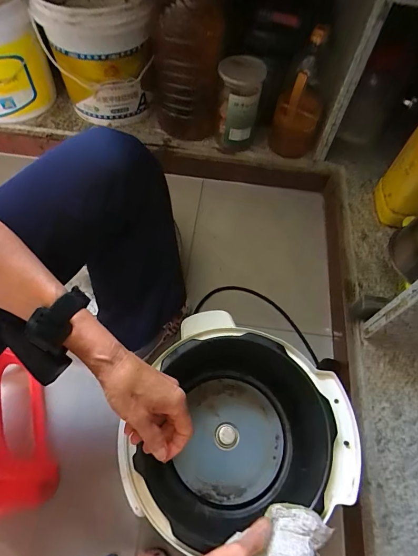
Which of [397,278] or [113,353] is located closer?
[113,353]

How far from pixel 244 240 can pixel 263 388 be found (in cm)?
37.4

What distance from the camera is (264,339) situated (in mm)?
475

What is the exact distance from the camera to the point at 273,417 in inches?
21.33

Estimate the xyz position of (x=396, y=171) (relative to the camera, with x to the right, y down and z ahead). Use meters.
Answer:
(0.382, -0.218, 0.678)

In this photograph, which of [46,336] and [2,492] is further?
[2,492]

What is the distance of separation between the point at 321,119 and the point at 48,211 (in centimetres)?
68.8

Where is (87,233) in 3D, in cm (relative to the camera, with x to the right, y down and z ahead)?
(-14.9, -5.5, 40.9)

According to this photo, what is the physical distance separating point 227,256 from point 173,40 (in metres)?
0.467

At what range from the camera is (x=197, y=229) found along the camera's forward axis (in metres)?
0.836

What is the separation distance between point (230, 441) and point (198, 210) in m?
0.535

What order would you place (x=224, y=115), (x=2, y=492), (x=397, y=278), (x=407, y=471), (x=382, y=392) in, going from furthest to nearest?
(x=224, y=115) → (x=397, y=278) → (x=382, y=392) → (x=407, y=471) → (x=2, y=492)

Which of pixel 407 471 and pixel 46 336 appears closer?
pixel 46 336

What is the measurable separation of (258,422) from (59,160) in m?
0.465

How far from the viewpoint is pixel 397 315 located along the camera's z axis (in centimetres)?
51.9

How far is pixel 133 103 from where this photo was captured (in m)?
0.831

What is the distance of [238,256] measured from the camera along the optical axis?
2.706 feet

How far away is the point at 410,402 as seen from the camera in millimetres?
570

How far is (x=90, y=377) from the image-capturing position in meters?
0.638

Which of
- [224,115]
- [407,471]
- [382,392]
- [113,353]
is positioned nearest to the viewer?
[113,353]

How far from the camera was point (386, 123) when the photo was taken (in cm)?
89.3

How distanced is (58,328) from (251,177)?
72.2 cm

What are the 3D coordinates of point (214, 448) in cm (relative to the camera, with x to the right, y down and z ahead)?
(0.9, 26.3, 51.4)
